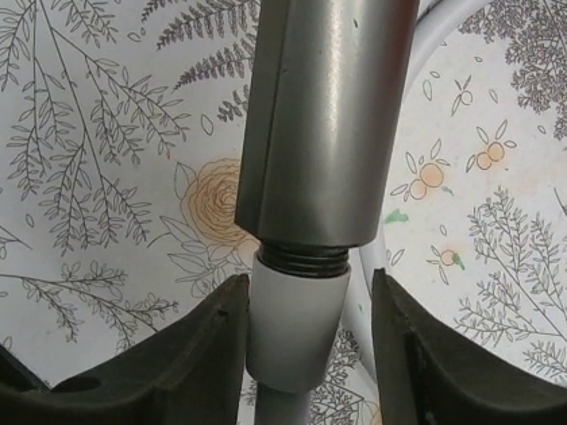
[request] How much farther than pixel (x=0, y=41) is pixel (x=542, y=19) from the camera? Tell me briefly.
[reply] The camera's distance to pixel (x=542, y=19) is greater than its distance to pixel (x=0, y=41) by 4.0cm.
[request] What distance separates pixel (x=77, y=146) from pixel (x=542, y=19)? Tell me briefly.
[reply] Pixel (x=542, y=19) lies at a distance from pixel (x=77, y=146) of about 22.7cm.
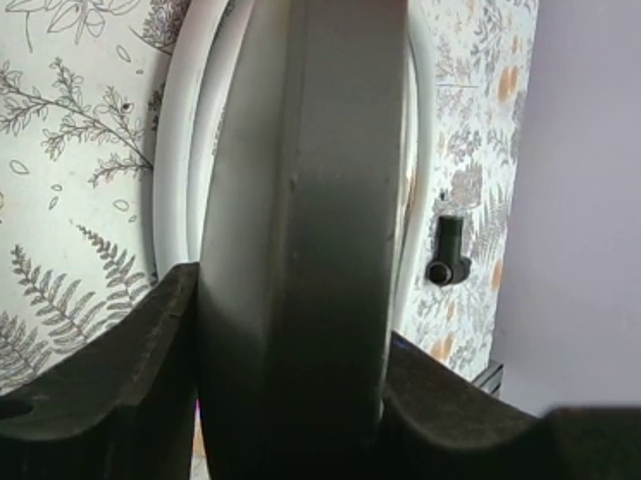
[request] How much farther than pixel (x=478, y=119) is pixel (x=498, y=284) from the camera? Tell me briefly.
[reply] The camera's distance to pixel (x=498, y=284) is greater than its distance to pixel (x=478, y=119) by 19.3cm.
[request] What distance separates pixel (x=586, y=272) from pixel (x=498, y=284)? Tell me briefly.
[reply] Pixel (x=498, y=284) lies at a distance from pixel (x=586, y=272) of about 10.9cm.
